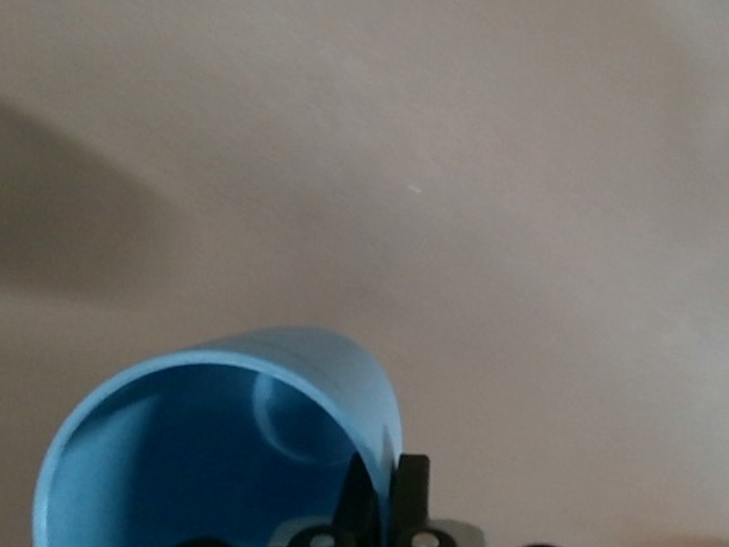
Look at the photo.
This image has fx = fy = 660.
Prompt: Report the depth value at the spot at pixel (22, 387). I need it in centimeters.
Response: 31.5 cm

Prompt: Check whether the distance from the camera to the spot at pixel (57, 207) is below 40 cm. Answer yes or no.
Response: yes

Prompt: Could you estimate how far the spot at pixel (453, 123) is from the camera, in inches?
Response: 13.8 in

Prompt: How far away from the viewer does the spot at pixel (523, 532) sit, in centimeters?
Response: 56.0 cm

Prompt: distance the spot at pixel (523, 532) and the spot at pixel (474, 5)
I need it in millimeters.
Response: 437 mm

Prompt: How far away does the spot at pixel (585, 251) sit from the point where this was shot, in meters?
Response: 0.438 m

